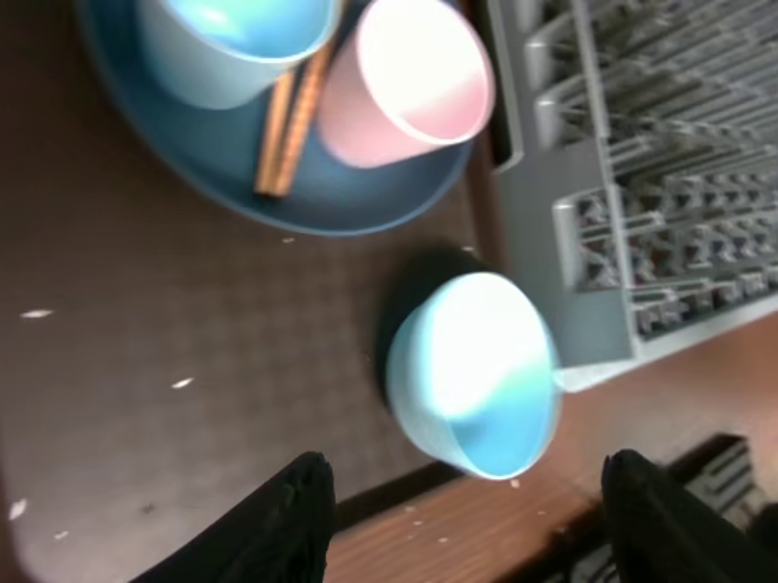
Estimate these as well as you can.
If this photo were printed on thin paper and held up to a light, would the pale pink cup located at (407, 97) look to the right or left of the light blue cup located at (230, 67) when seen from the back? left
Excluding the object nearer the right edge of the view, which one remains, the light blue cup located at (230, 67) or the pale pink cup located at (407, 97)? the light blue cup
